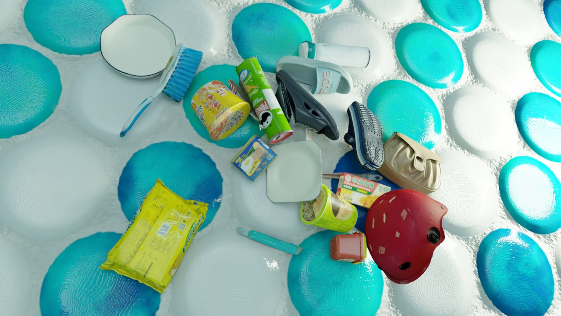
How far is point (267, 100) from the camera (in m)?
1.056
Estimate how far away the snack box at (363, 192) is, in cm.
113.4
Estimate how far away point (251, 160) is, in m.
1.052
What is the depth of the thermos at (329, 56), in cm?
127.7
